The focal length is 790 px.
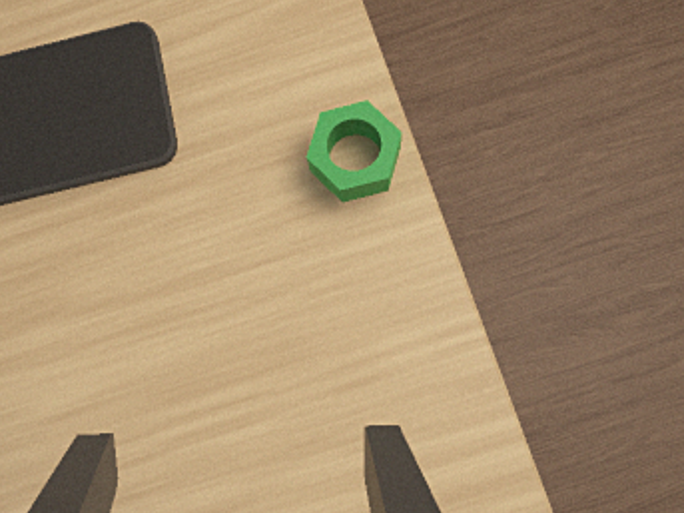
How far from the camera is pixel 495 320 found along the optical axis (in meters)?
1.265

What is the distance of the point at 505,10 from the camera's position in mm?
1376

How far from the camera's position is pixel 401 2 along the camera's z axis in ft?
4.558

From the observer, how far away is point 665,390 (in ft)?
4.040

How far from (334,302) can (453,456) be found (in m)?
0.085

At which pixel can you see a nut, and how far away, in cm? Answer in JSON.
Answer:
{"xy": [353, 126], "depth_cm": 37.1}

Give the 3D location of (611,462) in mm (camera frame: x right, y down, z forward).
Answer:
(399, 306, 1213)

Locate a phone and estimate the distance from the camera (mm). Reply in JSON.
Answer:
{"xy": [14, 126], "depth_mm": 383}

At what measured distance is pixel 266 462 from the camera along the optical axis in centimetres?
35.1

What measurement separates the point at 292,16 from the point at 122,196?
123 mm

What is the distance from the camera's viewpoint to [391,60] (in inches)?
53.83

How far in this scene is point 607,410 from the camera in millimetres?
1229

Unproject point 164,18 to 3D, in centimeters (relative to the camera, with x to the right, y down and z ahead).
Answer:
(-9.1, -12.1, 40.0)

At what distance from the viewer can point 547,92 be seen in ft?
4.400
